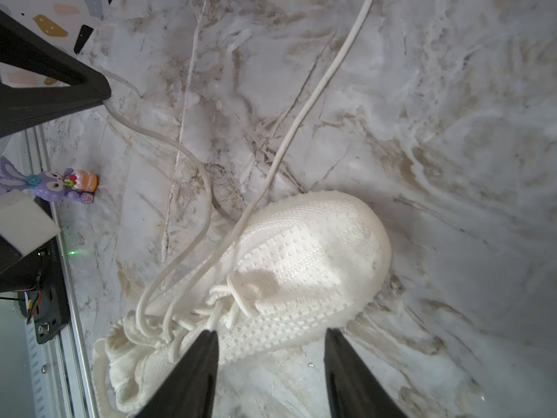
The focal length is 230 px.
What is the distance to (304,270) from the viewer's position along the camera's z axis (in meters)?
0.148

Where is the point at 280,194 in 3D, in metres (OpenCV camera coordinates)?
(0.001, -0.011, 0.195)

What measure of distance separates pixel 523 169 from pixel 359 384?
14.9 centimetres

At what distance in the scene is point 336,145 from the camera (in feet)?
0.590

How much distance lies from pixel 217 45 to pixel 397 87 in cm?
18.4

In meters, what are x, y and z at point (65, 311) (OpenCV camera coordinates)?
(-0.283, 0.126, 0.301)

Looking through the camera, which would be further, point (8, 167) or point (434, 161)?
point (8, 167)

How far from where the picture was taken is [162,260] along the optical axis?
24.3 cm

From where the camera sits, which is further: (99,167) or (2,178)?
(99,167)

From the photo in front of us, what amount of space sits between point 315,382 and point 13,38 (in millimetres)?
284

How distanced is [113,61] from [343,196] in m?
0.378

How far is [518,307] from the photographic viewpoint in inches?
5.13

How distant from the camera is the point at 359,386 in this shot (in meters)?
0.066

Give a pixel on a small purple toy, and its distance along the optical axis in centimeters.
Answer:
[50, 184], 27.1 centimeters

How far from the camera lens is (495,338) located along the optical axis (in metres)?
0.133

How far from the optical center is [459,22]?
0.155 m

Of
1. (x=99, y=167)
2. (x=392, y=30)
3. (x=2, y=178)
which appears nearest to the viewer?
(x=392, y=30)

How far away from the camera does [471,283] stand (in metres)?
0.139
